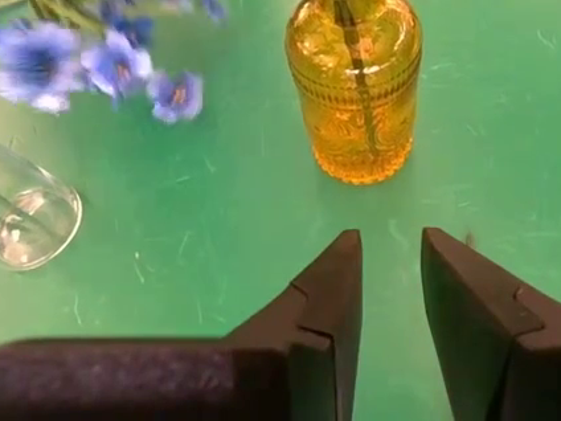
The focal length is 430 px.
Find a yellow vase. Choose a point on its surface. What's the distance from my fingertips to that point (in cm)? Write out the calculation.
Where the fingertips would meet: pixel (383, 253), depth ≈ 10.9 cm
Yellow vase: pixel (352, 28), depth ≈ 17.0 cm
Forward = object depth - fingertip depth = 17.0 - 10.9 = 6.1 cm
Right of the fingertips ≈ -0.6 cm
Down from the fingertips ≈ -7.9 cm
Straight-line distance = √(forward² + right² + down²) = √(6.1² + (-0.6)² + (-7.9)²) = 10.0 cm
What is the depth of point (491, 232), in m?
0.236
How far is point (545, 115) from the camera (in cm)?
26.9
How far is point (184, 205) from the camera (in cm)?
26.2
